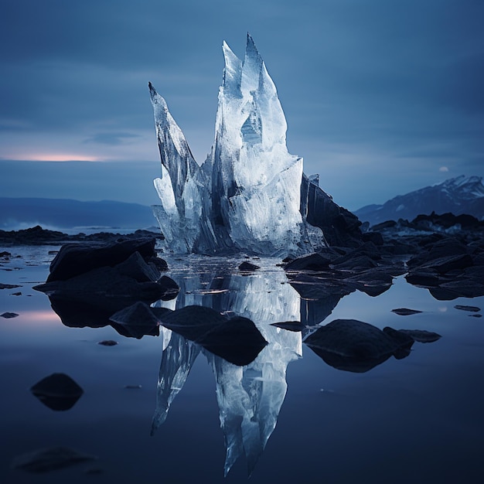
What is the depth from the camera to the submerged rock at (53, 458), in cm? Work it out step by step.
Edge pixels: (13, 467), (86, 454)
Actual size across the view ≈ 22.2 cm
Size in pixels = √((86 − 13)² + (467 − 454)²) = 74 px
Focal length ≈ 550 px
Distance from the camera = focal length × actual size ÷ size in pixels = 550 × 22.2 ÷ 74 = 165.0 cm
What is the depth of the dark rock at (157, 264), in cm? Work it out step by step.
Edge pixels: (152, 257), (167, 270)
Actual size across the view ≈ 31.1 cm
Size in pixels = √((167 − 152)² + (270 − 257)²) = 20 px
Distance from the camera = focal length × actual size ÷ size in pixels = 550 × 31.1 ÷ 20 = 855.2 cm
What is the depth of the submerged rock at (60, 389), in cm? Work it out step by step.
Edge pixels: (42, 378), (73, 406)
Actual size across the view ≈ 17.4 cm
Size in pixels = √((73 − 42)² + (406 − 378)²) = 42 px
Distance from the camera = focal length × actual size ÷ size in pixels = 550 × 17.4 ÷ 42 = 227.9 cm
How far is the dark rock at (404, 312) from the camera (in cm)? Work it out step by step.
Edge pixels: (391, 311), (421, 311)
Actual size across the view ≈ 24.5 cm
Size in pixels = 421 − 391 = 30 px
Distance from the camera = focal length × actual size ÷ size in pixels = 550 × 24.5 ÷ 30 = 449.2 cm
